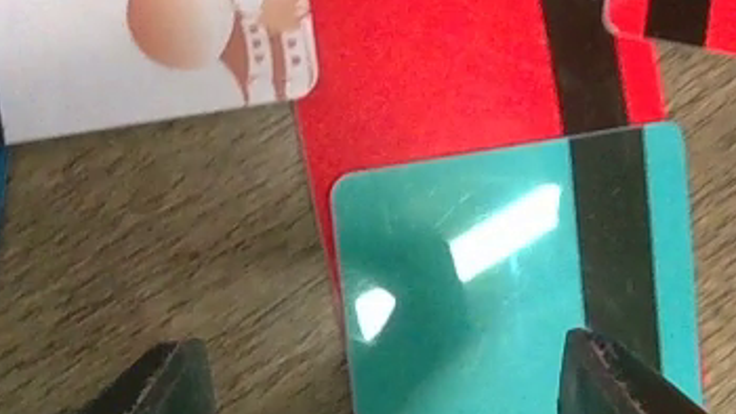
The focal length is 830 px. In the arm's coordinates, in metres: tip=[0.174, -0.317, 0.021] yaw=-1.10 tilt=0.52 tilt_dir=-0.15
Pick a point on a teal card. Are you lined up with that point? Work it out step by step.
Teal card: at (474, 257)
Where the gripper would land: (353, 348)
Gap right in the picture ≈ 0.018 m
Gap up in the picture ≈ 0.010 m
Picture right, in the arm's axes = (cos(yaw), sin(yaw)) = (cos(-1.10), sin(-1.10)) = (0.454, -0.891)
Picture up, in the arm's axes = (-sin(yaw), cos(yaw)) = (0.891, 0.454)
Move = gap right × picture right + gap up × picture up = 0.018 × (0.454, -0.891) + 0.010 × (0.891, 0.454) = (0.017, -0.011) m
New position = tip + move = (0.174, -0.317) + (0.017, -0.011) = (0.191, -0.328) m
Length of the move = √(0.017² + (-0.011)²) = 0.02025 m
Lined up (within 0.02 m)? 0.02025 ≥ 0.02, so no
